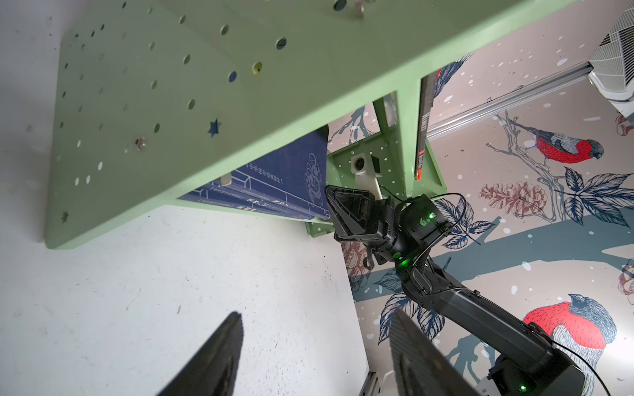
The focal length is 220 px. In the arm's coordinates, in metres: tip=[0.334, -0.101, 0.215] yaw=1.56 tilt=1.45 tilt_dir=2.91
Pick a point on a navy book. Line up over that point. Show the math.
Navy book: at (282, 179)
Spot straight below the gripper: (57, 383)
Offset right in the image ≈ 0.016 m
Offset up in the image ≈ 0.135 m
Image right, in the arm's axes = (cos(yaw), sin(yaw)) = (cos(1.56), sin(1.56)) = (0.011, 1.000)
Image up, in the arm's axes = (-sin(yaw), cos(yaw)) = (-1.000, 0.011)
Move = offset right · image right + offset up · image up = 0.016 · (0.011, 1.000) + 0.135 · (-1.000, 0.011) = (-0.135, 0.017) m
New position = tip + move = (0.334, -0.101) + (-0.135, 0.017) = (0.199, -0.084) m
Distance to move = √((-0.135)² + 0.017²) = 0.136 m
Lined up before moving (within 0.02 m)? 0.136 ≥ 0.02, so no
